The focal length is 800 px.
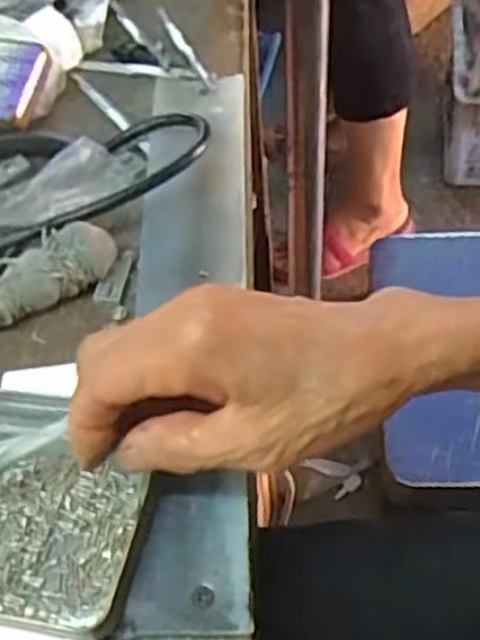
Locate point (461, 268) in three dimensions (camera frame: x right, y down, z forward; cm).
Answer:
(31.1, -7.0, 115.4)

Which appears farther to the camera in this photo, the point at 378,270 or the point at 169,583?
the point at 378,270

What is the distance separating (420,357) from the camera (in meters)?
0.259

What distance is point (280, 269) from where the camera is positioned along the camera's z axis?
51.40 inches

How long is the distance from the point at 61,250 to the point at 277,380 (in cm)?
16.9

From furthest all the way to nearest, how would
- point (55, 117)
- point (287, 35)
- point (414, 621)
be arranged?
point (287, 35) → point (55, 117) → point (414, 621)

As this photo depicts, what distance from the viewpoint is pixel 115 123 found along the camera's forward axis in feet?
1.585

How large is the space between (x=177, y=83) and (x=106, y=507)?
295mm

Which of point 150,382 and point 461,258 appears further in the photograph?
point 461,258

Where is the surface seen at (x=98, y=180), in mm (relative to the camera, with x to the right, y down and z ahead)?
(-76, -74, 436)

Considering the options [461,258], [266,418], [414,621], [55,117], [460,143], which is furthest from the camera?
[460,143]

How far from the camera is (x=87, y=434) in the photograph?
10.71 inches

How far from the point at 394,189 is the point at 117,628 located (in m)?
1.077

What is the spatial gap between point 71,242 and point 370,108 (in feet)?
2.711

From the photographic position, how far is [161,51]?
0.522 meters

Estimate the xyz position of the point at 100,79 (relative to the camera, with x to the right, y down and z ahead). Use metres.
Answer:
(-0.089, -0.152, 0.522)

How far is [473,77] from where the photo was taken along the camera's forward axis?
4.440 feet

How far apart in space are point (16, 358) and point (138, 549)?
0.120 meters

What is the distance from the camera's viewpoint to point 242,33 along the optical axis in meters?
0.540

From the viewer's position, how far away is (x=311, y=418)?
0.822ft

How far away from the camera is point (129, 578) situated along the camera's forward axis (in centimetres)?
28.7

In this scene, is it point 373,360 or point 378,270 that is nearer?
point 373,360

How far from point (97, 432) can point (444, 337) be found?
12.0 centimetres
